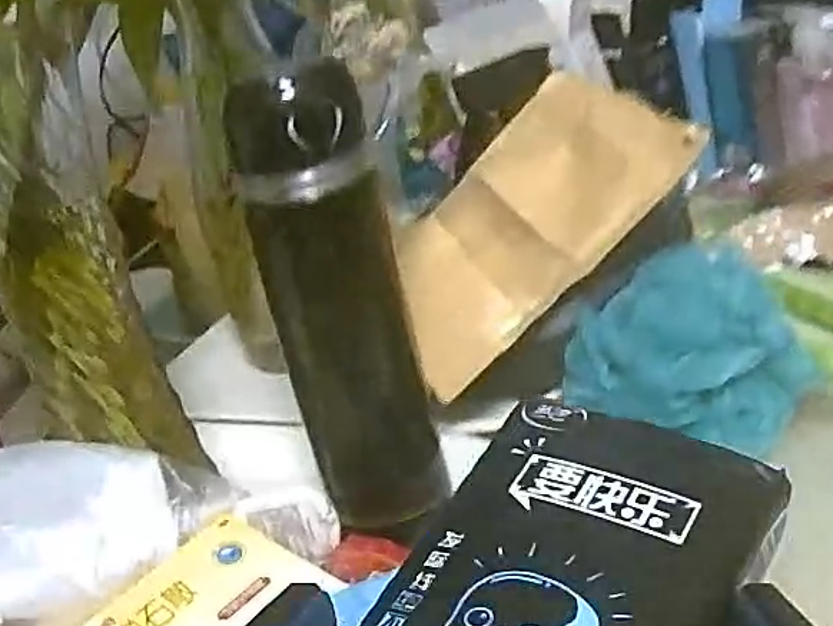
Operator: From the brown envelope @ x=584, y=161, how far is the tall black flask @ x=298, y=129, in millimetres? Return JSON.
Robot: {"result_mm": 214}
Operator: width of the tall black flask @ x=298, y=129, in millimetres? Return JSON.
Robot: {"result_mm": 60}
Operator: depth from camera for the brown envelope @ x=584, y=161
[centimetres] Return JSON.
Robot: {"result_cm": 60.2}
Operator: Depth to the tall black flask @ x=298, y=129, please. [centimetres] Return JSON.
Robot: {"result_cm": 43.1}
